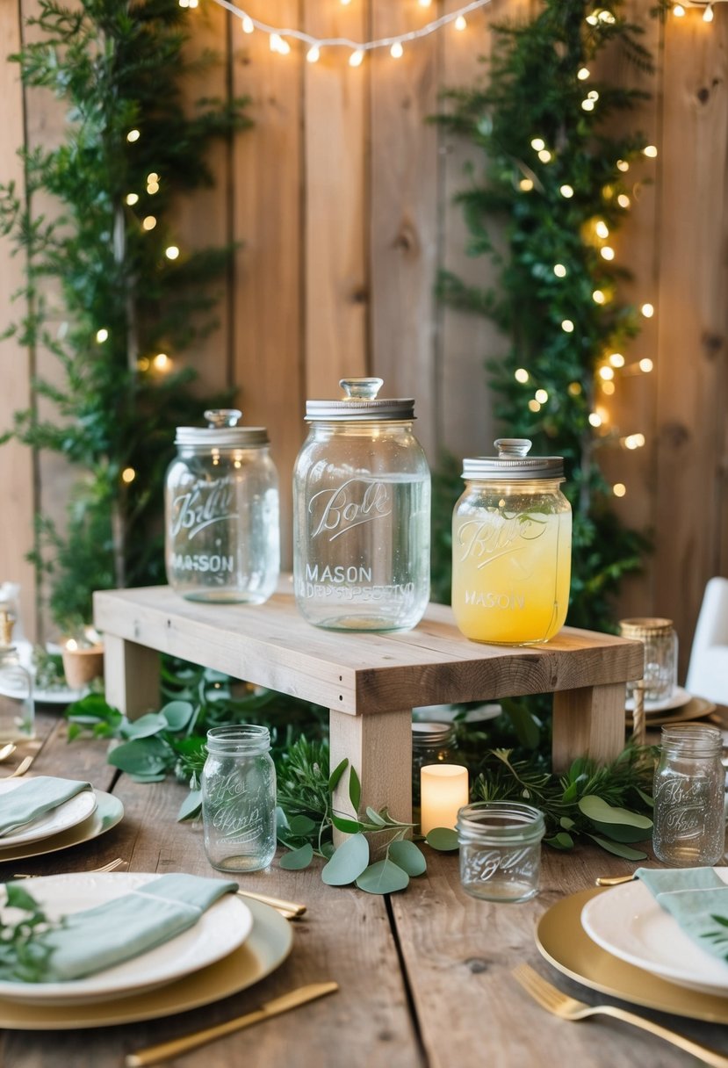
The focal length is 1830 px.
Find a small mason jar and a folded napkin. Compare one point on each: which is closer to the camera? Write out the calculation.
Small mason jar: pixel (222, 513), depth ≈ 212.1 cm
Folded napkin: pixel (129, 924), depth ≈ 146.4 cm
Comparison: 146.4 < 212.1
Closer: folded napkin
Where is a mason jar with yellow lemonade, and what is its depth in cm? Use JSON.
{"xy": [510, 547], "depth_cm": 180.5}
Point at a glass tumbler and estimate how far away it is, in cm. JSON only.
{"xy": [239, 799], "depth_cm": 168.4}
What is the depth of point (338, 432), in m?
1.869
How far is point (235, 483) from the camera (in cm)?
213.2
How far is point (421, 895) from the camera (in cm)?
163.6
